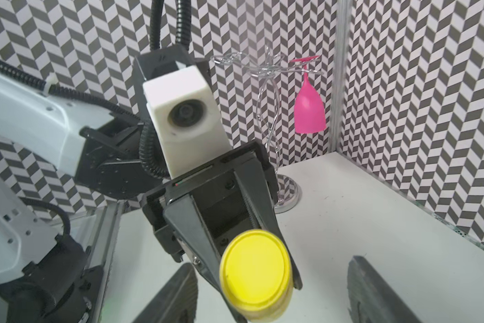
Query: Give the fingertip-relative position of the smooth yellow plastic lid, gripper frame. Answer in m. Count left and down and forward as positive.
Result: 0.006, 0.010, 0.005
